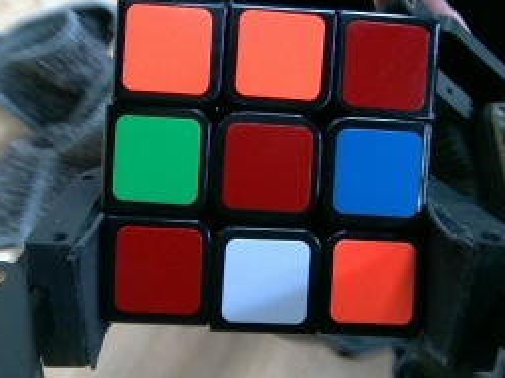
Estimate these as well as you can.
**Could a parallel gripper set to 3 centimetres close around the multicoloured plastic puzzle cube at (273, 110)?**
No

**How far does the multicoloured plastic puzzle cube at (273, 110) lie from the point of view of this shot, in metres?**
Approx. 0.080 metres

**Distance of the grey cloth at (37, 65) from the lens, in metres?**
Approx. 0.199 metres

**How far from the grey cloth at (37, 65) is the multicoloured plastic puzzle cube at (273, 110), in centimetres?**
Approx. 15.4 centimetres

